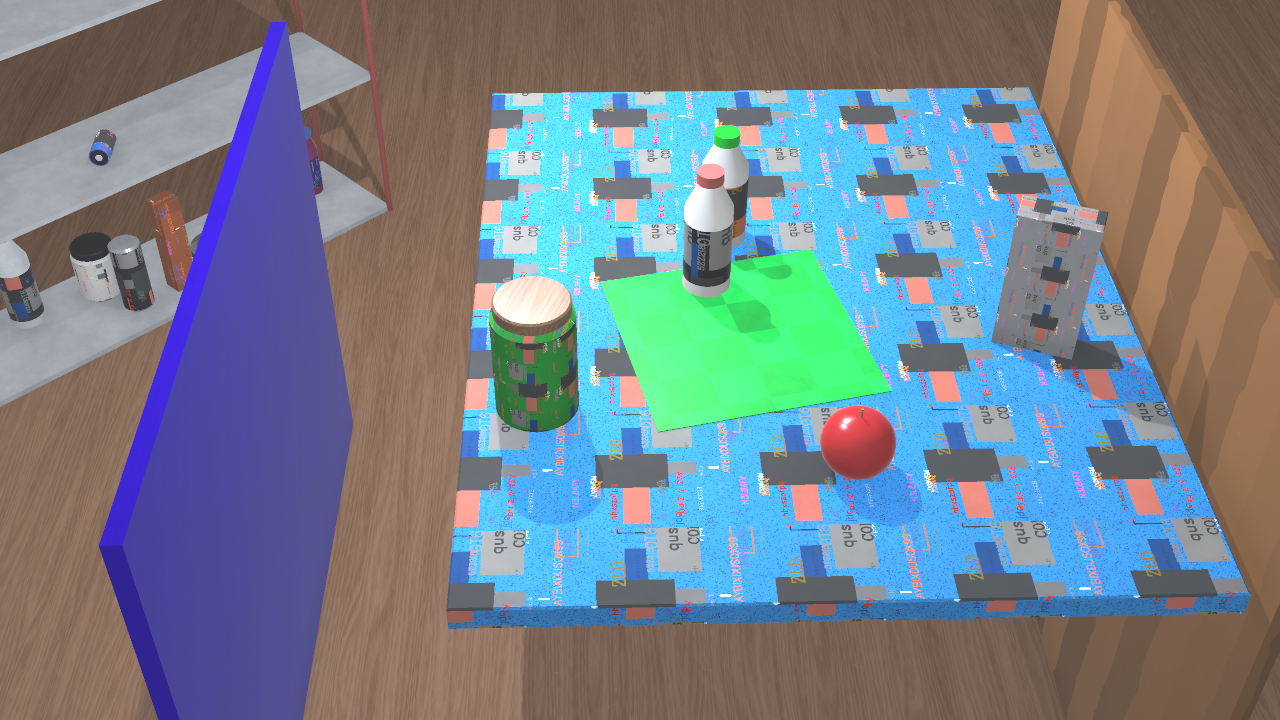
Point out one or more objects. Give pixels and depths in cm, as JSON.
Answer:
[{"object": "jar", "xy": [534, 354], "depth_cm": 145.2}, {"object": "bottle", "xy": [708, 234], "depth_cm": 163.8}]

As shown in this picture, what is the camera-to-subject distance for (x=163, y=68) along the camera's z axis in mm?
3302

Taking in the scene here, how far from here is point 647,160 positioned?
75.16 inches

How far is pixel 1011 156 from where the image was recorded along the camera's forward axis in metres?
1.919

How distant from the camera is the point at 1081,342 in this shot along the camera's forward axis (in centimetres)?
163.9

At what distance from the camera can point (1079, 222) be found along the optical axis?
1519mm

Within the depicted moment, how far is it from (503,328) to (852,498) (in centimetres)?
37.7

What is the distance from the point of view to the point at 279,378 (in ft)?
6.209

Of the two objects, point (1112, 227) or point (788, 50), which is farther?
point (788, 50)

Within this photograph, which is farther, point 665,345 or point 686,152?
point 686,152

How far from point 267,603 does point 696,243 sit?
0.680 metres

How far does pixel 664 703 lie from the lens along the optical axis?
2.025 meters

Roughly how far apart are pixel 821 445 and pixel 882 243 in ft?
1.306

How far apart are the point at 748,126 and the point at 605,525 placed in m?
0.734

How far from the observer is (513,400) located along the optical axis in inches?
59.00

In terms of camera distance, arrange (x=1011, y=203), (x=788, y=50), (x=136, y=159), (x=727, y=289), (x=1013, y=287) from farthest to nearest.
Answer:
(x=788, y=50) → (x=136, y=159) → (x=1011, y=203) → (x=727, y=289) → (x=1013, y=287)

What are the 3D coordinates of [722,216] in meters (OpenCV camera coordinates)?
(0.090, -0.156, 1.628)

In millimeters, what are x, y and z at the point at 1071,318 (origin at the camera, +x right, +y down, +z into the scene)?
(455, -44, 1583)
